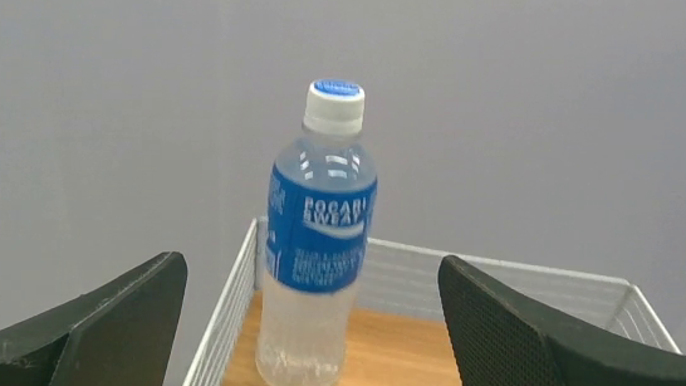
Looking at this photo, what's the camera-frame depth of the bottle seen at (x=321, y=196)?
26.0 centimeters.
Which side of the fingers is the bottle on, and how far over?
0.5 centimeters to the right.
